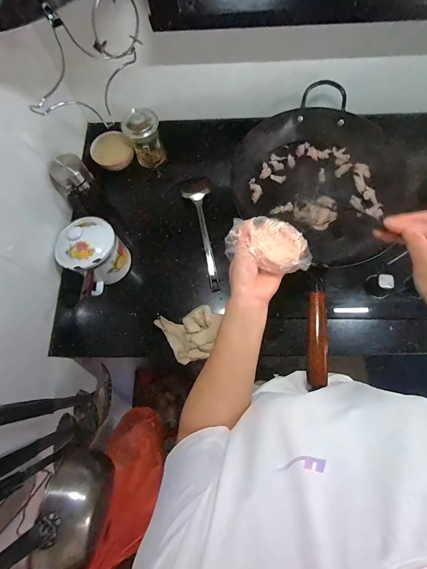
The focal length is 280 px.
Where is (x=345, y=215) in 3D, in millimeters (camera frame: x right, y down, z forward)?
(281, -148, 594)

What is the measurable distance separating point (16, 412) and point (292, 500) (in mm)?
302

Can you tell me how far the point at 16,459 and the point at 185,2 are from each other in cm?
68.9

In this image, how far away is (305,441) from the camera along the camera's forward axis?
25.8cm

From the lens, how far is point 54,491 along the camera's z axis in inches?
15.65

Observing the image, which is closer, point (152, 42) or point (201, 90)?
point (152, 42)

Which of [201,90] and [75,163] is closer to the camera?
[75,163]

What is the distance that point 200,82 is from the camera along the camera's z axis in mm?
656

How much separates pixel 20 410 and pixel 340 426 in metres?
0.352

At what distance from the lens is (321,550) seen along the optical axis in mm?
169

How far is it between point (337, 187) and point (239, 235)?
0.329 metres

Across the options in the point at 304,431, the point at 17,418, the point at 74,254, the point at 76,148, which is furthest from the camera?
the point at 76,148

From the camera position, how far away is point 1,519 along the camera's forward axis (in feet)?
1.057

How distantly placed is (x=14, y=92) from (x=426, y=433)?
711 mm

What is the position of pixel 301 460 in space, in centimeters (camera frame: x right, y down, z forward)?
(7.1, 14.2, 23.1)

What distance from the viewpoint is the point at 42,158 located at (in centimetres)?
53.5

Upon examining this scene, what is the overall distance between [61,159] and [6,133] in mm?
100

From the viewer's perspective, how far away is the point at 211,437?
1.112 ft

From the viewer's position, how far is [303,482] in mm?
212

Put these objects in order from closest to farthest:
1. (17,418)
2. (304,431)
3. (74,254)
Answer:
(304,431) → (17,418) → (74,254)

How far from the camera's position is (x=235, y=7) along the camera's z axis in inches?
17.12

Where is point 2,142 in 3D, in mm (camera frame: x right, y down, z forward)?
(-335, -225, 447)
